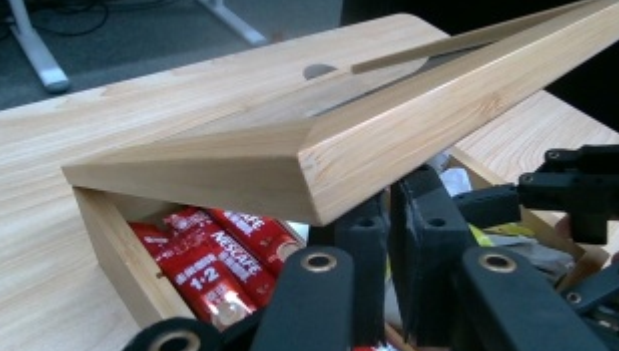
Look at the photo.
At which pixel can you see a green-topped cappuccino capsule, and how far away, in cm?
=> I don't see a green-topped cappuccino capsule.
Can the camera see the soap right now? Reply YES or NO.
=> NO
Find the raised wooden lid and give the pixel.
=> x=335, y=141
